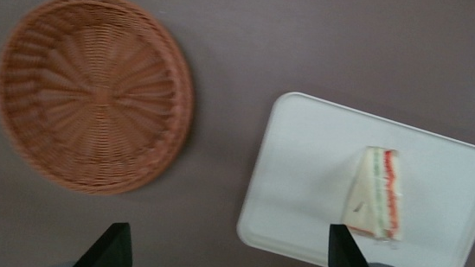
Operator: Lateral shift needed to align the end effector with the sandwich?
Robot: Right: 0.209 m
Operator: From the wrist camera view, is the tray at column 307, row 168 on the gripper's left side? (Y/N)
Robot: N
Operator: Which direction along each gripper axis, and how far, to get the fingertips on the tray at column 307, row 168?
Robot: Right: 0.095 m, then down: 0.087 m, then forward: 0.368 m
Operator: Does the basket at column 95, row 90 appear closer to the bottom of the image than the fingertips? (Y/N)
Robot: N
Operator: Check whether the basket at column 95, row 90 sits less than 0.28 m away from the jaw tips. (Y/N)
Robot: N
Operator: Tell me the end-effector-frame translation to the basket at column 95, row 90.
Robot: Left: 0.239 m, then up: 0.039 m, then forward: 0.371 m
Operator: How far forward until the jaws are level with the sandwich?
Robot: 0.359 m
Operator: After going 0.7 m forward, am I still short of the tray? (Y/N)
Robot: N
